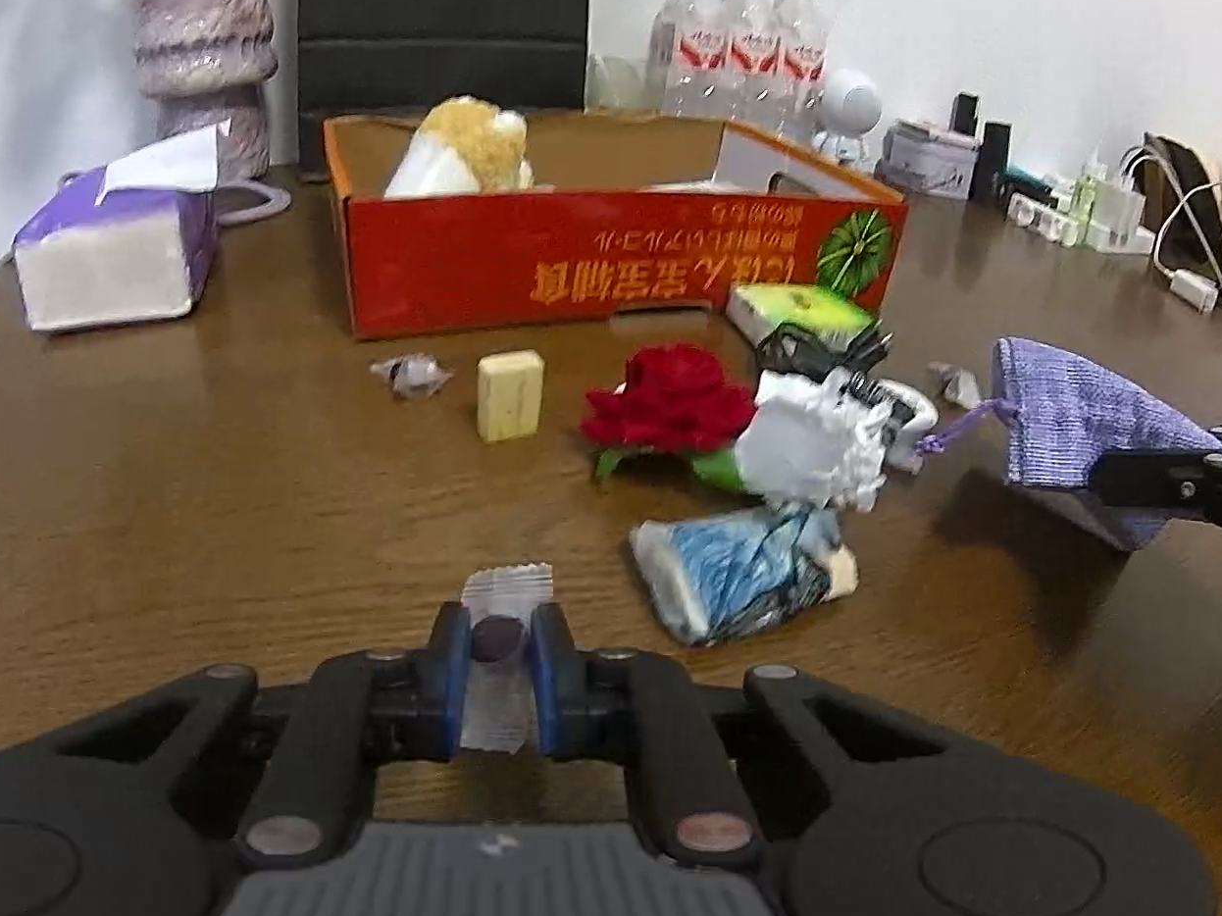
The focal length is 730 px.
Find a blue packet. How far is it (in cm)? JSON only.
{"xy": [743, 575], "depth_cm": 19.9}
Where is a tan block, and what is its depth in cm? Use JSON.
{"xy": [508, 396], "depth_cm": 27.0}
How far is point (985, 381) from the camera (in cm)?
34.4
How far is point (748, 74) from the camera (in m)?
0.672
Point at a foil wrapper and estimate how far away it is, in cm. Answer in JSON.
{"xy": [412, 375], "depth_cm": 29.8}
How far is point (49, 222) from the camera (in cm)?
32.3
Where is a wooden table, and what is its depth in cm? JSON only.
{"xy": [116, 528], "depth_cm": 23.2}
